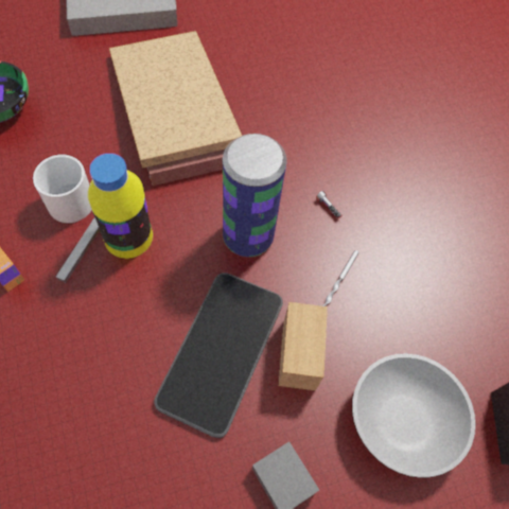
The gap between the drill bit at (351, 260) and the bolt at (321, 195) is 1.5 inches.
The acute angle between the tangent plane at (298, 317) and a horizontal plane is 0°.
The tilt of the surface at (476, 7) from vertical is 90°.
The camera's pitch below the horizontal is 63°.
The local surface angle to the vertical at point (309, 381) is 0°.
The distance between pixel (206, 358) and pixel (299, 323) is 3.6 inches.
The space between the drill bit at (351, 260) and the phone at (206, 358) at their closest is 1.4 inches.
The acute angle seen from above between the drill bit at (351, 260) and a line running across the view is 59°.
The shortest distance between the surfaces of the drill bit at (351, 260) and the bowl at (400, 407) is 2.8 inches.
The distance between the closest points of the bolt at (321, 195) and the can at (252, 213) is 2.3 inches.
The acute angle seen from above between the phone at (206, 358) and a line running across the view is 67°.
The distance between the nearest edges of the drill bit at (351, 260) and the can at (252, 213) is 2.9 inches.
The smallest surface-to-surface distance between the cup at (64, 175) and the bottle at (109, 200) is 1.0 inches.
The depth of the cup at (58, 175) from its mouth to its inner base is 1.9 inches.
